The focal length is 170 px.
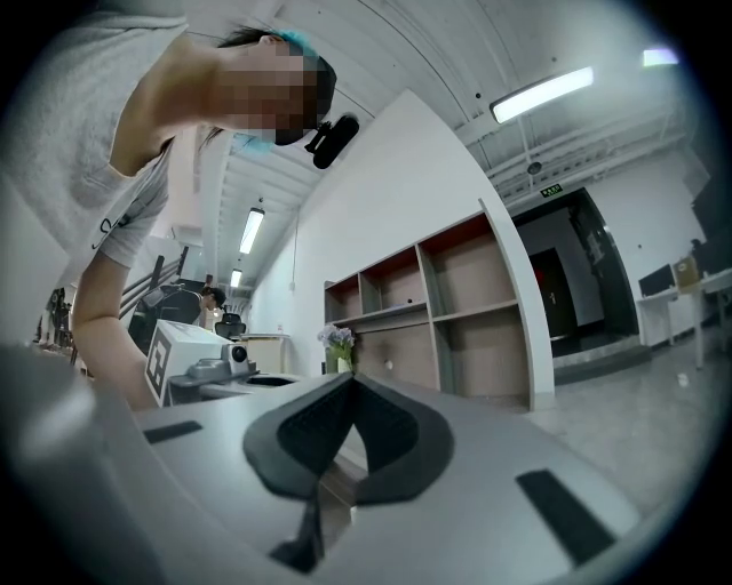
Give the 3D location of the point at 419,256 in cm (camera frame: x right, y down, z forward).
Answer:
(17.8, -11.2, 55.9)

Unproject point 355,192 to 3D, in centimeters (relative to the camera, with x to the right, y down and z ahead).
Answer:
(-8.2, -73.2, 119.5)

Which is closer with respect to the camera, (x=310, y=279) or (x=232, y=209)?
(x=310, y=279)

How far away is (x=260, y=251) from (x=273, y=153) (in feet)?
6.92

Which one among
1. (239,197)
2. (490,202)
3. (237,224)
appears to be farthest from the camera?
(237,224)

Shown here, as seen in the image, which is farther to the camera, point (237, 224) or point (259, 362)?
point (237, 224)

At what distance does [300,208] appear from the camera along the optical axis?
2210mm

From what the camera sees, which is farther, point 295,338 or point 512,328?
point 295,338

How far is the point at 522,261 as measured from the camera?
1.406ft

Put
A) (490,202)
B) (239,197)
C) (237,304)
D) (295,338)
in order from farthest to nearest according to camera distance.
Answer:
(237,304) > (239,197) > (295,338) > (490,202)

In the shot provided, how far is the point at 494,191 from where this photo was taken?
1.655 feet

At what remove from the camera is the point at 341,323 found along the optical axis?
33.97 inches

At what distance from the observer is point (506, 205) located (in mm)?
2162

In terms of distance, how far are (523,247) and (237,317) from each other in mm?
3106

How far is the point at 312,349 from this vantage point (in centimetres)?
128.8

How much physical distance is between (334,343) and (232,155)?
7.410 feet

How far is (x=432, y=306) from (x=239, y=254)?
3846 millimetres

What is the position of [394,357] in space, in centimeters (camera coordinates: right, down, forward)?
(12.2, 29.4, 72.1)

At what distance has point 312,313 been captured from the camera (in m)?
1.37

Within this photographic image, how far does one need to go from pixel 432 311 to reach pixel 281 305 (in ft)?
6.49

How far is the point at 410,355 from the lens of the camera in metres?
0.66

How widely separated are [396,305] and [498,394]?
512 millimetres

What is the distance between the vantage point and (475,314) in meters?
0.43
